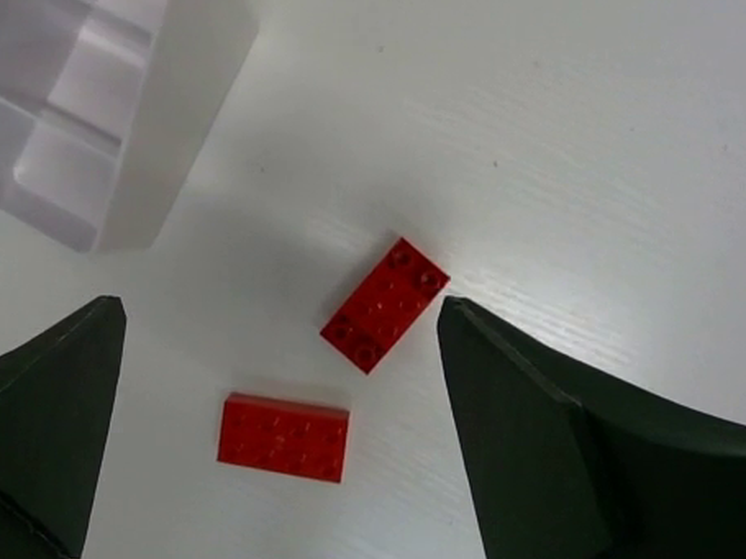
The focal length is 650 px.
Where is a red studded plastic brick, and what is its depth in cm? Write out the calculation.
Location: (271, 435)
Edges: (222, 428), (345, 447)
Size in pixels = sqrt((345 - 222)**2 + (447 - 428)**2) = 124 px
True size ~ 6.2 cm
Distance = focal length * true size / size in pixels = 650 * 6.2 / 124 = 32.5 cm
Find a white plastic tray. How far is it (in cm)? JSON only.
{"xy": [95, 28], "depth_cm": 35.1}
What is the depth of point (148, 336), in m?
0.347
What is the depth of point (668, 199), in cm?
31.4
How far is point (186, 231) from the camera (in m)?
0.345
